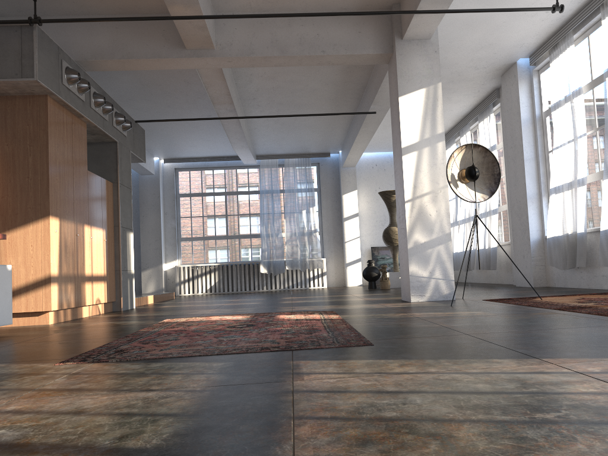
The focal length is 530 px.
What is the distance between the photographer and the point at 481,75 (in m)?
9.82

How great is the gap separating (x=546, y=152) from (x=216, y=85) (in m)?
5.66

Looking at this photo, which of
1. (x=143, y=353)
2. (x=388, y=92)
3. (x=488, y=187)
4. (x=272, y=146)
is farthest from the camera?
(x=272, y=146)

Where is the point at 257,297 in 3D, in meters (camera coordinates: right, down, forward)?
(-1.40, 1.19, 10.70)

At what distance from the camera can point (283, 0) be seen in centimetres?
678

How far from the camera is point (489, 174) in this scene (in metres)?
6.51

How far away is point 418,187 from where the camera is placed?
687 cm

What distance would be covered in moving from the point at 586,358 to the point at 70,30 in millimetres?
7178

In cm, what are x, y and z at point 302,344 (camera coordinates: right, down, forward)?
(-15, 64, 322)

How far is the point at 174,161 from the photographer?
15278mm

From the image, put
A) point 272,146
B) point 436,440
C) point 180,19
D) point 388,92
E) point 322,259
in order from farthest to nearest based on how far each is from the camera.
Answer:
point 322,259
point 272,146
point 388,92
point 180,19
point 436,440

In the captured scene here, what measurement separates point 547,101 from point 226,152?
8.89 meters

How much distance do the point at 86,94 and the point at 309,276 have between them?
9048 mm

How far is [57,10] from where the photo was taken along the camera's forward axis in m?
6.76

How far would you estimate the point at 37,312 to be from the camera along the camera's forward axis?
6.13 meters

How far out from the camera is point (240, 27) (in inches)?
276

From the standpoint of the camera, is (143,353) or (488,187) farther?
(488,187)

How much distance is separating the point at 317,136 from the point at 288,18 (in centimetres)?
655

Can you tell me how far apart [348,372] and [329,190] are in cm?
1368

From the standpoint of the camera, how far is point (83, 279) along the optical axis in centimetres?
705

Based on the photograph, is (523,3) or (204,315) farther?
(523,3)

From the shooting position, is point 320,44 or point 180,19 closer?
point 180,19

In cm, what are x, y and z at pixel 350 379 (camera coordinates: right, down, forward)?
(10, 57, 213)
